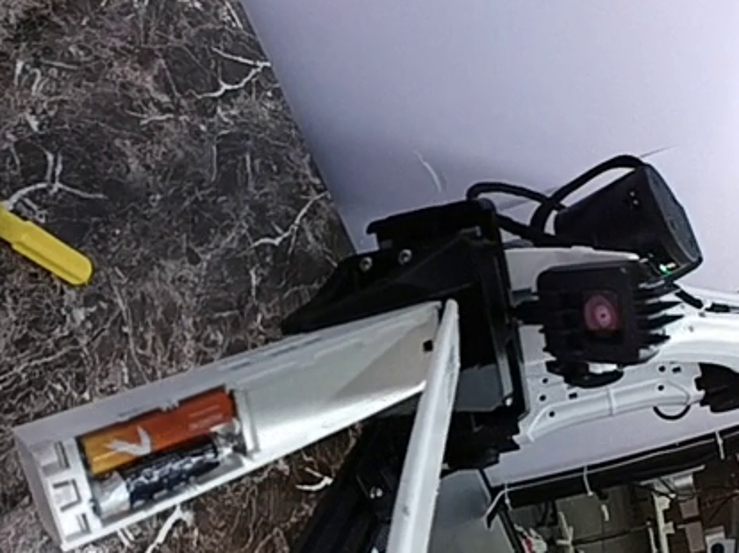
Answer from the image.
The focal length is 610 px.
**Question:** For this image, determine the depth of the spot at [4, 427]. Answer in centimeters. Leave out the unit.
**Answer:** 28.7

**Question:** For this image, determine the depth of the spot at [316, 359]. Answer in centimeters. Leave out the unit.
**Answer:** 17.9

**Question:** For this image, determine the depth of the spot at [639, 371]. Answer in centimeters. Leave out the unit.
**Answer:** 53.0

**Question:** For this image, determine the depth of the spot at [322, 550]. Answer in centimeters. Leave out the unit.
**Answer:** 49.4

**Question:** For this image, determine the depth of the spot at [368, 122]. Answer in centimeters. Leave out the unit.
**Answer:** 77.0

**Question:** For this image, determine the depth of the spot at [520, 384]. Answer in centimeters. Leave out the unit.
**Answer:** 25.8

